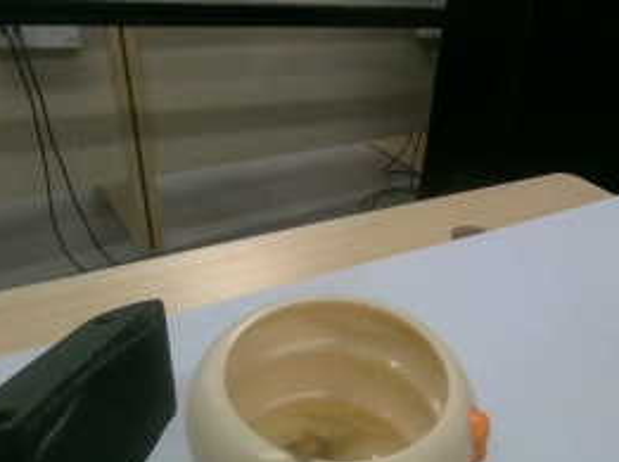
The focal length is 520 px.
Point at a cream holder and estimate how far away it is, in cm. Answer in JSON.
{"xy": [335, 427], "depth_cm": 23.5}
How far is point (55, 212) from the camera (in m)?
1.36
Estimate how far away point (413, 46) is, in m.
1.74
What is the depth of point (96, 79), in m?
1.20
